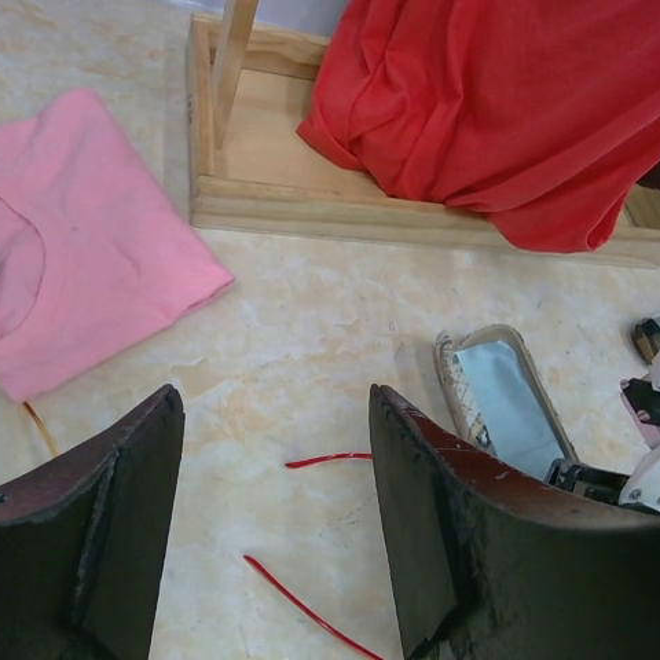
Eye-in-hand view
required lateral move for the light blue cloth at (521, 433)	Right
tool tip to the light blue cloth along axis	14.5 cm
